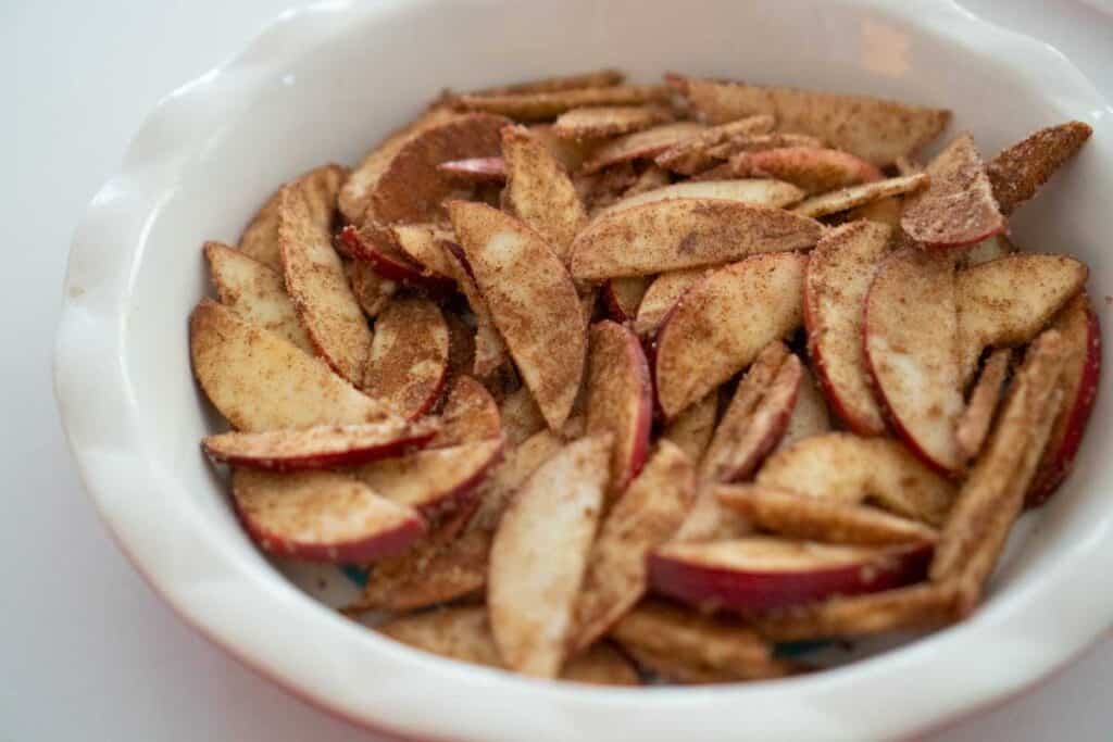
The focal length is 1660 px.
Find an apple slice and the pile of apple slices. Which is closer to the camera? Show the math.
Apple slice: pixel (822, 114), depth ≈ 45.7 cm
Pile of apple slices: pixel (650, 371), depth ≈ 38.9 cm
Depths: 38.9 < 45.7
Closer to the camera: pile of apple slices
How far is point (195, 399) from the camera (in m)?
0.40
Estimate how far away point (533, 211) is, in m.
0.42
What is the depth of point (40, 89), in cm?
53.0
